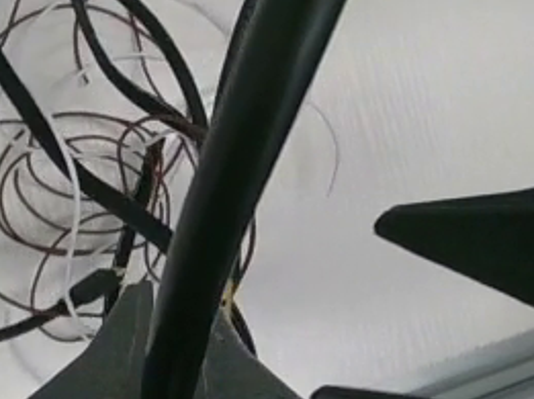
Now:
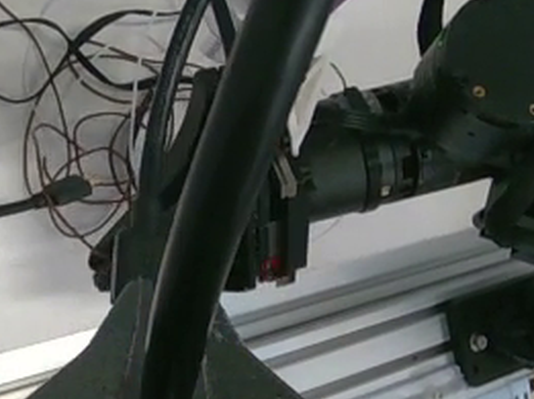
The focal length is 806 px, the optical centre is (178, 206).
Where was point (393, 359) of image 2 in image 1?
out of view
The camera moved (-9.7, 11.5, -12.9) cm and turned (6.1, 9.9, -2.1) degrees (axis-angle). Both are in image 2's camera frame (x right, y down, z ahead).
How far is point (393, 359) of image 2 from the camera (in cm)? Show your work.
Match in image 1: out of view, so can't triangulate
Depth by eye ~ 59.4 cm
